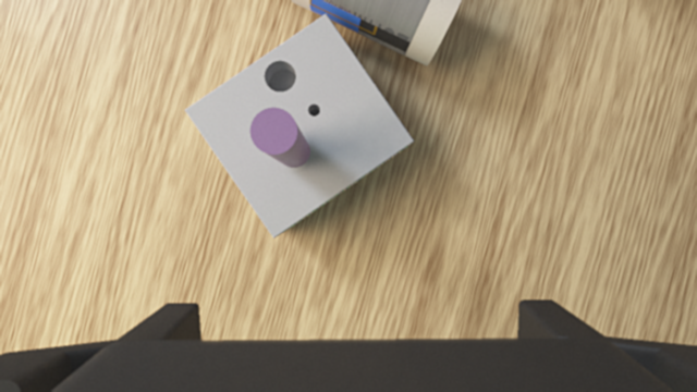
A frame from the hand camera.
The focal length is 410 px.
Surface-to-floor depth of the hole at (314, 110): 0.5 inches
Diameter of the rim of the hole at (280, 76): 0.7 inches
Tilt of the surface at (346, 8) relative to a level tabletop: 62°
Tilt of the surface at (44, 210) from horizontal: 0°
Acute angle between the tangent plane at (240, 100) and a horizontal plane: 0°
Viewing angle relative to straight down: 1°
